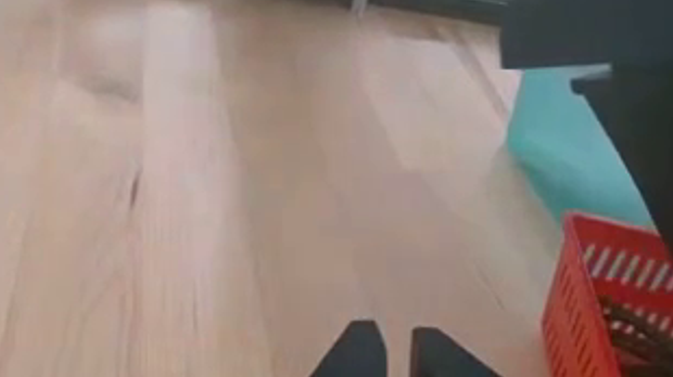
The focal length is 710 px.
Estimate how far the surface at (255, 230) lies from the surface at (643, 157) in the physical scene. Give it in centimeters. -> 17.0 cm
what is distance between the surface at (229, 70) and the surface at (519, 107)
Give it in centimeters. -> 18.3 cm
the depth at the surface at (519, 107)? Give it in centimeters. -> 44.3 cm
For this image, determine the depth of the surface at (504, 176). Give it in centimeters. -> 42.5 cm
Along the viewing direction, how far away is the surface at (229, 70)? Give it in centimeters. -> 44.9 cm
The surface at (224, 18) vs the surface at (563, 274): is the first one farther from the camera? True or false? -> true
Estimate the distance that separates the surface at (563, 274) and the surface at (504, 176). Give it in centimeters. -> 14.6 cm
